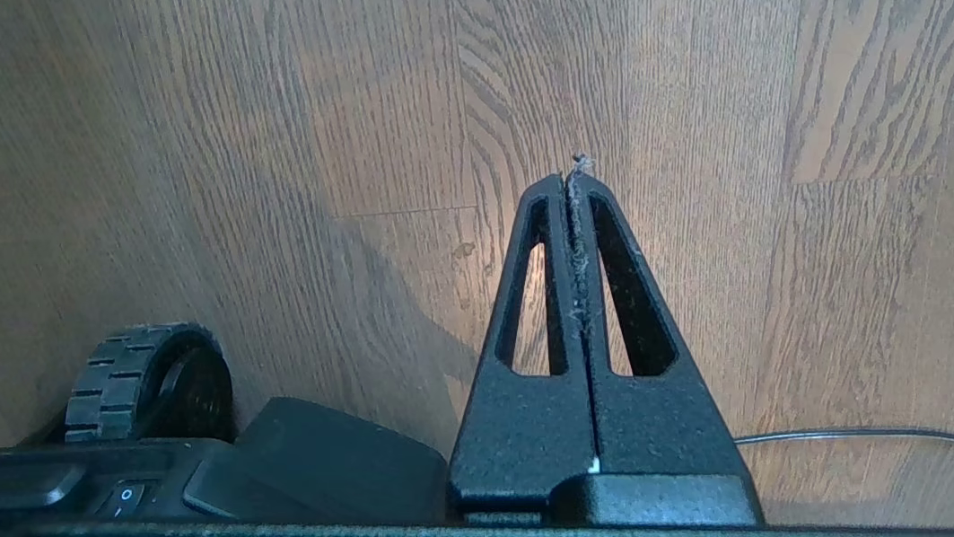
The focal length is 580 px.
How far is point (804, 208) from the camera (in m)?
0.474
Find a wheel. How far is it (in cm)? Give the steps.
Location: (152, 391)
Opposite edges: (76, 383), (230, 381)
Apparent size = √((230 - 76)² + (383 - 381)²) = 154 px
True size ≈ 12.2 cm
Depth = focal length · true size / apparent size = 580 · 12.2 / 154 = 45.9 cm
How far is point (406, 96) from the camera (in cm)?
44.6
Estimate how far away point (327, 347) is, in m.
0.543
